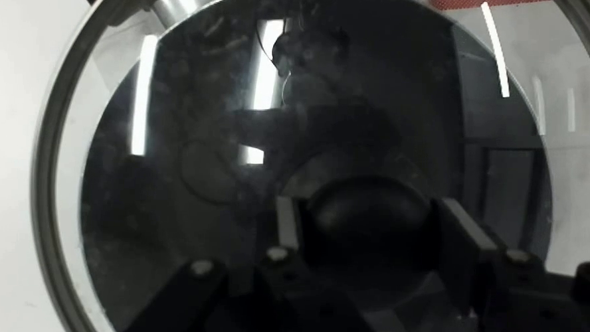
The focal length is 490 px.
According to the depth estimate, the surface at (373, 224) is 0.150 meters from the camera.
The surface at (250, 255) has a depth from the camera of 0.208 meters.
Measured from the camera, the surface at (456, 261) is 0.148 meters away.
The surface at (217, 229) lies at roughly 0.209 meters from the camera.
